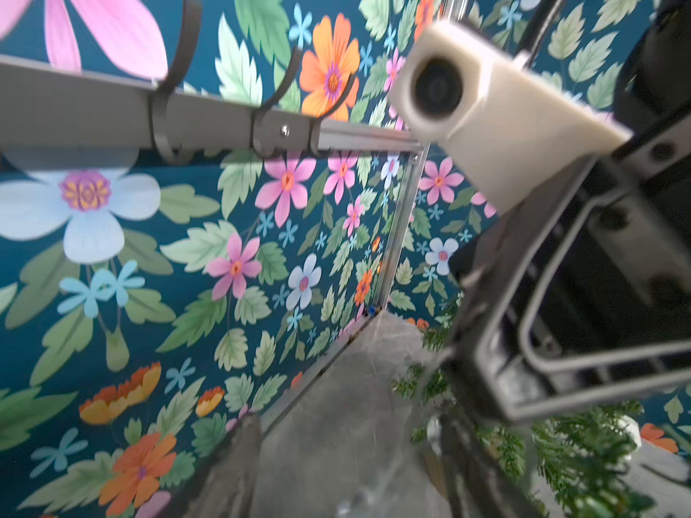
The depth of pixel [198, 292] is 0.295 meters.
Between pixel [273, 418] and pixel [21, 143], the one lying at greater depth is pixel [273, 418].
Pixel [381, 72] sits 0.425 meters from the camera.
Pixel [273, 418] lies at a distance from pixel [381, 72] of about 0.524 meters.
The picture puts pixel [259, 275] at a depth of 0.363 meters.
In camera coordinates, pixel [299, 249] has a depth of 0.420 meters.
